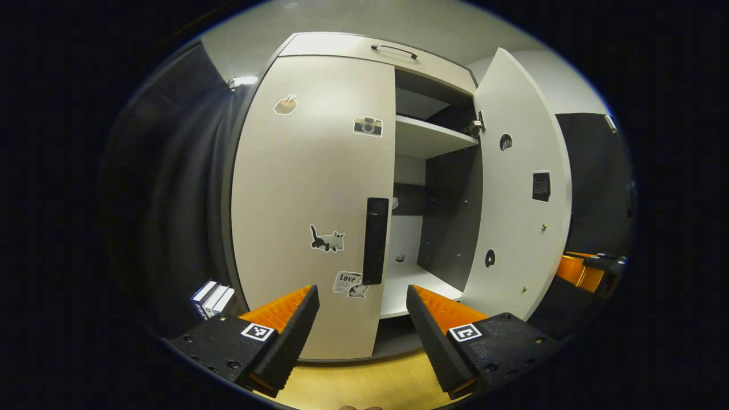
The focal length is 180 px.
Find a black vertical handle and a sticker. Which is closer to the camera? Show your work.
Black vertical handle: pixel (378, 204), depth ~ 23.7 cm
Sticker: pixel (327, 242), depth ~ 26.4 cm
Comparison: 23.7 < 26.4
Closer to the camera: black vertical handle
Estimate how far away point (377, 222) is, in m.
0.239
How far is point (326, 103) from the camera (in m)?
0.246
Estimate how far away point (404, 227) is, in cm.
62.1
